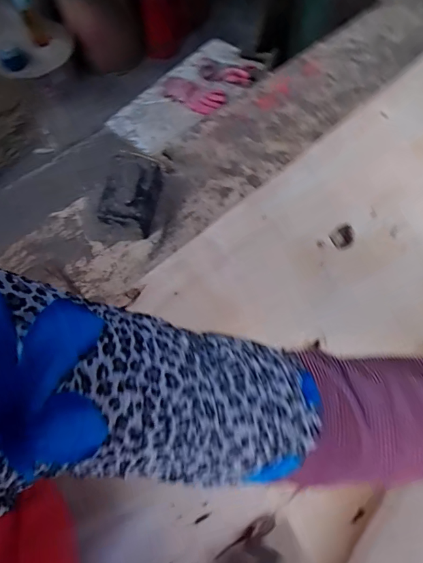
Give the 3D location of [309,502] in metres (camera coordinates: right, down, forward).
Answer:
(0.117, 0.264, 0.494)

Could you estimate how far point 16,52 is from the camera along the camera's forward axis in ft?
6.751

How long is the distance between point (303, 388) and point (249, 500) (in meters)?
0.320

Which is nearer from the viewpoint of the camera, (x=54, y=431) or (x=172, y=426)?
(x=54, y=431)

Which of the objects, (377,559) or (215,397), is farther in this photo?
(377,559)

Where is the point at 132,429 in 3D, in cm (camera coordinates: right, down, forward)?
(-3.6, 6.8, 19.0)

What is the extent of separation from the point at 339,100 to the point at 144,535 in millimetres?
746

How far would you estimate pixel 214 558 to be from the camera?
18.60 inches

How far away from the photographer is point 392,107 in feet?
2.285

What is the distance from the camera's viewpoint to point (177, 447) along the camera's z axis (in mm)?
204

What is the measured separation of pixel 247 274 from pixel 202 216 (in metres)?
0.127

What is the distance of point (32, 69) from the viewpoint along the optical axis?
2.156m

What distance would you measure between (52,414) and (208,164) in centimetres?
61.7

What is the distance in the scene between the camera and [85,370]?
0.179 meters

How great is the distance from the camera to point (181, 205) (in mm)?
678

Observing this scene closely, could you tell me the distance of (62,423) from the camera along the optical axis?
6.81 inches

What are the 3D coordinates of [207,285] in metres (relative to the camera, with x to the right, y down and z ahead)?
(-0.006, 0.005, 0.627)

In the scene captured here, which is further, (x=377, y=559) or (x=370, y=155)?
(x=370, y=155)

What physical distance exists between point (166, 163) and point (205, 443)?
0.588 meters

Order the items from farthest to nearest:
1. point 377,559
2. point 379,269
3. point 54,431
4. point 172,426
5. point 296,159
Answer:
point 296,159
point 379,269
point 377,559
point 172,426
point 54,431

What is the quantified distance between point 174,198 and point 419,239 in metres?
0.382

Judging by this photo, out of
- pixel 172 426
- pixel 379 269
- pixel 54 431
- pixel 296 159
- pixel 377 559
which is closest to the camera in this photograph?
pixel 54 431

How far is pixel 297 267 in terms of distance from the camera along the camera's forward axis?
24.40 inches
